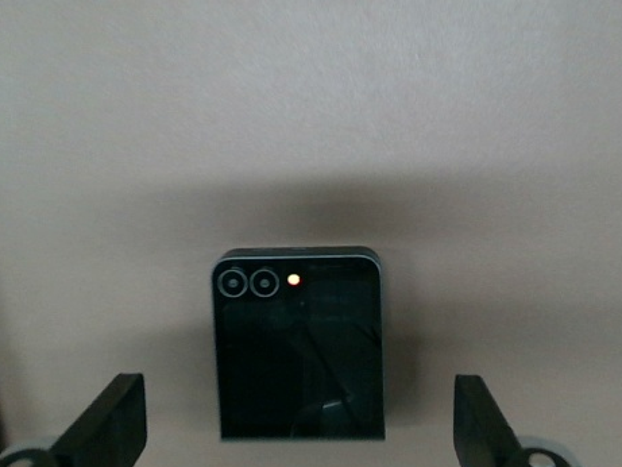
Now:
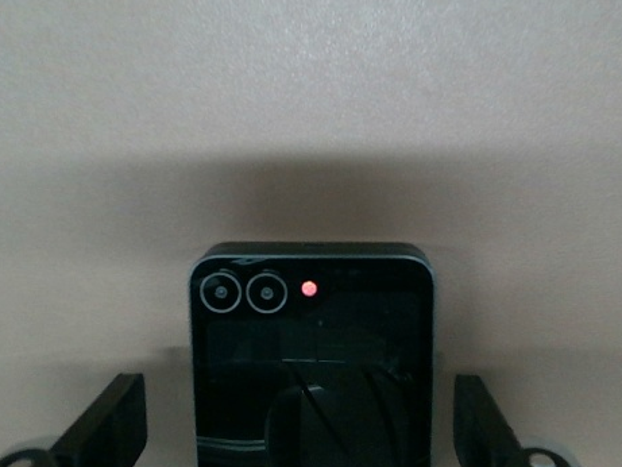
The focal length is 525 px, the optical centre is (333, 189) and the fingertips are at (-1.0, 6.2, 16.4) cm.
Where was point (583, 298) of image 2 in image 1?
[495, 286]
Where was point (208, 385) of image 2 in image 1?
[226, 349]
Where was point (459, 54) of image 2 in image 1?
[395, 113]
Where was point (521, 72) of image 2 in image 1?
[439, 123]
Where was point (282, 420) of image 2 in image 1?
[280, 373]
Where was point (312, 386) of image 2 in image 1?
[298, 344]
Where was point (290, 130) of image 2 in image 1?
[279, 167]
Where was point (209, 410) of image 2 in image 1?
[227, 368]
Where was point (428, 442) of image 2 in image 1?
[381, 388]
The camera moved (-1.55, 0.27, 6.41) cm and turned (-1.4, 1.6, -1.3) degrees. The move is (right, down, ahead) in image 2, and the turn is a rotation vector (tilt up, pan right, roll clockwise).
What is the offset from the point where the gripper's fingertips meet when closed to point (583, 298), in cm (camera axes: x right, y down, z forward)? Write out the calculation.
In image 1: (495, 286)
Lens distortion: small
Corrected for the turn = (495, 286) rotated by (1.4, -1.6, 1.3) degrees = (476, 275)
Parallax in x = 476 - 583 = -107 px
Pixels from centre = 476 - 333 = 143 px
Depth = (focal length · move right - pixels from centre · move ahead) / parallax = (525 · (-1.55) - 143 · 6.41) / (-107) = (-813.75 - 916.63) / (-107) = -1730.38 / (-107) = 16.2 cm
Right of the camera = (x - centre x) · depth / focal length = (583 - 333) · 16.2 / 525 = 7.7 cm
Down from the camera = (y - centre y) · depth / focal length = (298 - 189) · 16.2 / 525 = 3.4 cm
Offset = (right, down, depth) - fingertips = (7.7, 3.4, 16.2) - (-1.0, 6.2, 16.4) = (8.7, -2.8, -0.2) cm
If I closed now, would that point be between the fingertips? no
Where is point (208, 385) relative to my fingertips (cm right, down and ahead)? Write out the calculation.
In image 1: (226, 349)
Lens distortion: small
Corrected for the turn = (226, 349) rotated by (1.4, -1.6, 1.3) degrees = (208, 333)
Parallax in y = 333 - 385 = -52 px
Pixels from centre = 333 - 189 = 144 px
Depth = (focal length · move down - pixels from centre · move ahead) / parallax = (525 · 0.27 - 144 · 6.41) / (-52) = (141.75 - 923.04) / (-52) = -781.29 / (-52) = 15.0 cm
Right of the camera = (x - centre x) · depth / focal length = (208 - 333) · 15.0 / 525 = -3.6 cm
Down from the camera = (y - centre y) · depth / focal length = (385 - 189) · 15.0 / 525 = 5.6 cm
Offset = (right, down, depth) - fingertips = (-3.6, 5.6, 15.0) - (-1.0, 6.2, 16.4) = (-2.6, -0.6, -1.4) cm
If I closed now, would that point be between the fingertips? maybe
